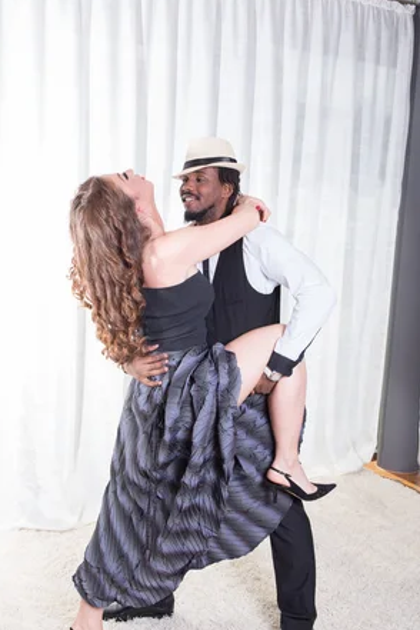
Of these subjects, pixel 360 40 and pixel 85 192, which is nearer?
pixel 85 192

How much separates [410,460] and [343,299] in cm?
94

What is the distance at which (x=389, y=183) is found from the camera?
4.10 metres

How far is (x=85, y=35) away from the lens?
10.6 feet

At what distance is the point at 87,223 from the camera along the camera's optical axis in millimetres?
2113

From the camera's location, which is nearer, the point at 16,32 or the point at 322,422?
the point at 16,32

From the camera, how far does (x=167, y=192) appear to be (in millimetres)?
3460

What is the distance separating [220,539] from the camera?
231 centimetres

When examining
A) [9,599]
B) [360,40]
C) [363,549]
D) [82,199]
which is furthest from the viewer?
[360,40]

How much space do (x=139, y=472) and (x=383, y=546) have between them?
1.42 meters

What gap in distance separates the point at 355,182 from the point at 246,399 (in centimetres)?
201

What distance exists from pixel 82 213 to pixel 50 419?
1.44 meters

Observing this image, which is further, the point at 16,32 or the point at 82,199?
the point at 16,32

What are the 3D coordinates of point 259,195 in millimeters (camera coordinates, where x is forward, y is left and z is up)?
(3752, -230, 559)

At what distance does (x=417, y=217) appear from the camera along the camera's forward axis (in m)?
4.07

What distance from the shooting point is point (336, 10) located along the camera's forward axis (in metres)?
3.83

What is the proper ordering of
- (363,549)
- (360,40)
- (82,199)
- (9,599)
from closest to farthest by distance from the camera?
1. (82,199)
2. (9,599)
3. (363,549)
4. (360,40)

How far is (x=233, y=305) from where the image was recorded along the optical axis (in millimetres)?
2494

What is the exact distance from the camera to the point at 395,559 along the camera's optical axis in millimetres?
3151

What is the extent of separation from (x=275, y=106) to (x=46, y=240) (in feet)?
4.15

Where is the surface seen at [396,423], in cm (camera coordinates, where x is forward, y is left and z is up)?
(420, -98, -57)

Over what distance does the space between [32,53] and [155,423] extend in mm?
1653

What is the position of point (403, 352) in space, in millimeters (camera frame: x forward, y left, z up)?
(4169, -1008, -194)
